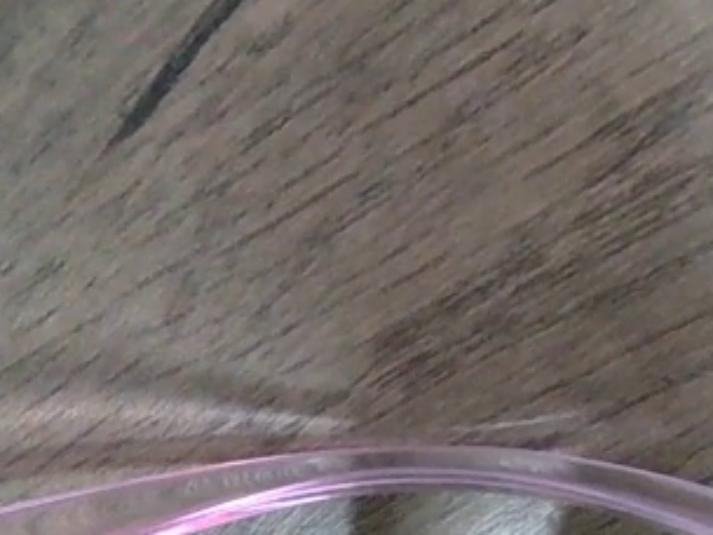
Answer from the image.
How much is the distance from the surface at <174, 505> to the surface at <653, 409>? In cm, please. Digits only.

5.0

What distance is the surface at <242, 393> from the camera at? In cm, please. Digits only.

9.1

What is the distance between the camera and the surface at <62, 339>? In cm, please. Digits only.

9.3

How far back from the lens is the surface at <165, 477>? In cm, please. Digits only.

9.7

depth from camera for the surface at <653, 409>
In cm, please. Digits only.

8.3

Tell me how far into the scene the surface at <174, 505> sits, measured from the camera. In cm, please. Digits only.

9.7

